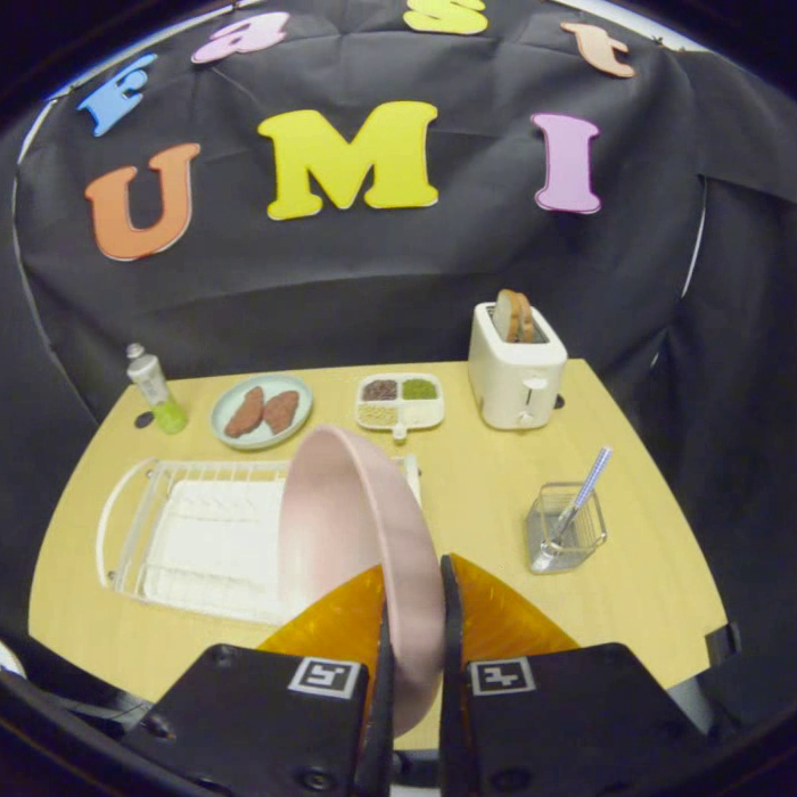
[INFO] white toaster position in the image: 517,364
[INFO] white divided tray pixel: 400,402
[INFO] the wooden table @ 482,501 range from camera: 53 centimetres.
